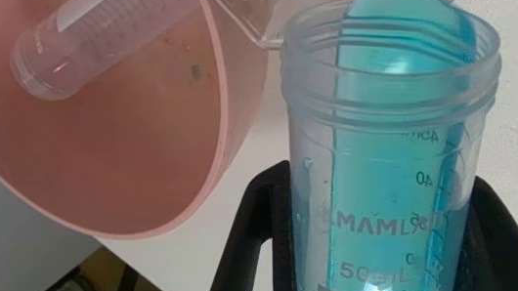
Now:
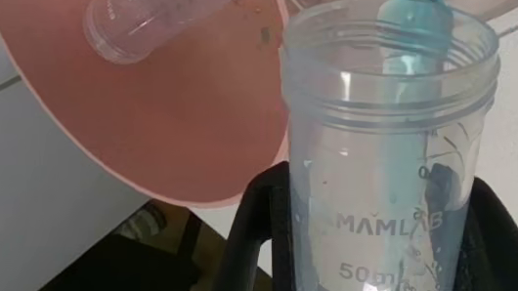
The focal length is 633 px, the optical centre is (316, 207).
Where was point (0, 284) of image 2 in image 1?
out of view
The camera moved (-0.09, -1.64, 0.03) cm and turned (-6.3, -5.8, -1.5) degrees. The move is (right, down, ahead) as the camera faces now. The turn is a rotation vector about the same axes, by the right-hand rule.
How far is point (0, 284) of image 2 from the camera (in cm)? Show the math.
Same point in image 1: out of view, so can't triangulate
Depth ≈ 62.1 cm
